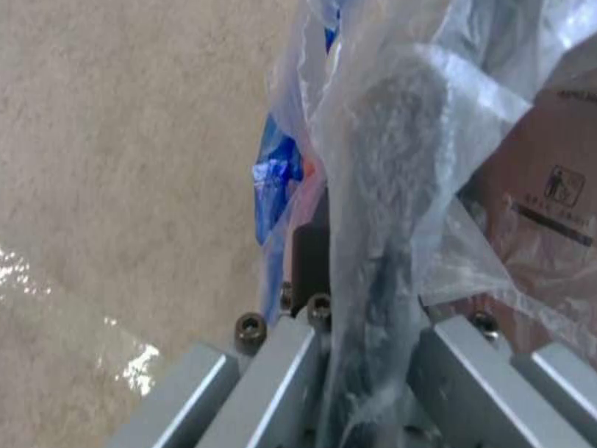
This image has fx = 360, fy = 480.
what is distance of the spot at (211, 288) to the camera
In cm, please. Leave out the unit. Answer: 43.6
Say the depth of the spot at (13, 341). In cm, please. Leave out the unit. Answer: 43.2
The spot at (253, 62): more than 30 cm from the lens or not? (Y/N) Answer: Y
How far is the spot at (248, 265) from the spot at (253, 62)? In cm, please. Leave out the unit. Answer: 18.8
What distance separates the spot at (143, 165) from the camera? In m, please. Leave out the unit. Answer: 0.438
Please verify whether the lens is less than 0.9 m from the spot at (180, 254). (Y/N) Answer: Y
